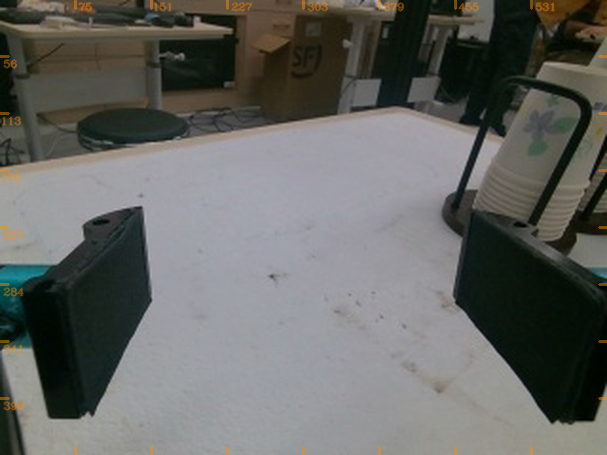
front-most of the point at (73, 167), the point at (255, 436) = the point at (255, 436)
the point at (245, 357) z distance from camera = 0.22 m
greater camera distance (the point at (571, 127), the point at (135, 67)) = the point at (135, 67)
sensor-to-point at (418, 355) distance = 0.24 m
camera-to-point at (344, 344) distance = 0.24 m
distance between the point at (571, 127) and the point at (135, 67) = 2.13 m
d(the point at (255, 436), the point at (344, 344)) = 0.08 m
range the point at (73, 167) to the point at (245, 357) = 0.29 m
